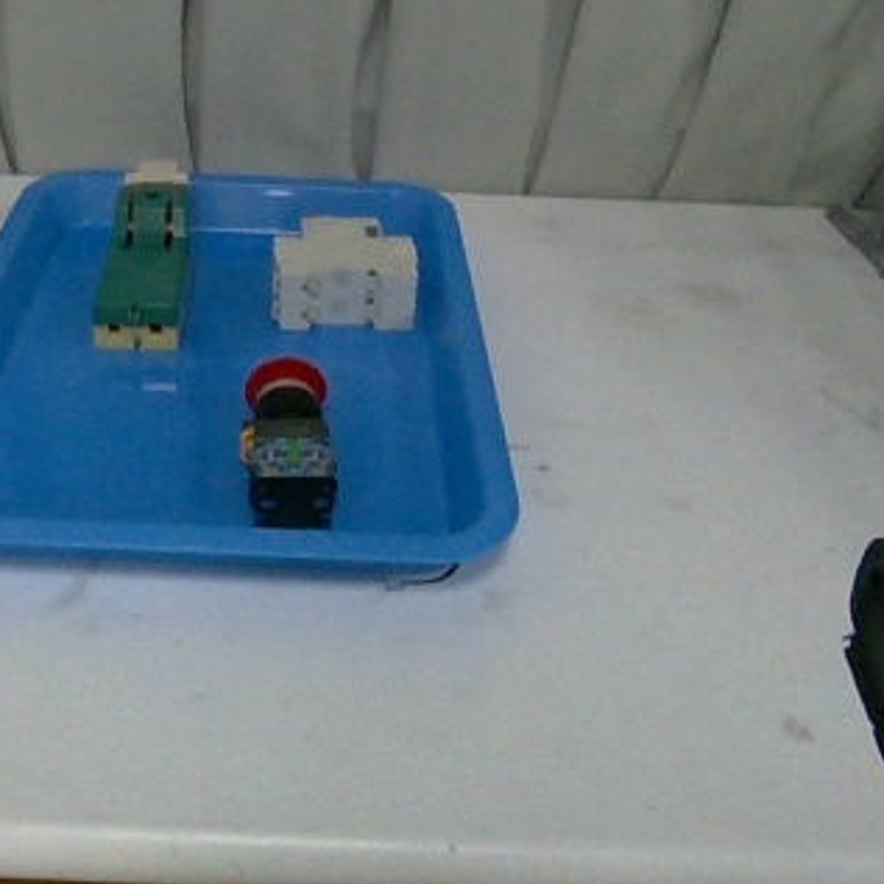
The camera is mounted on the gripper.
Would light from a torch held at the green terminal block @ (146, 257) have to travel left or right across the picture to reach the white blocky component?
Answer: right
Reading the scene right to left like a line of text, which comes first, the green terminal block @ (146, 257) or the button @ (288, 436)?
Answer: the button
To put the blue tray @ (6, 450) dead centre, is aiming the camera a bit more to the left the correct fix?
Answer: yes
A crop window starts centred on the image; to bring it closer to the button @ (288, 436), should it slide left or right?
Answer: left
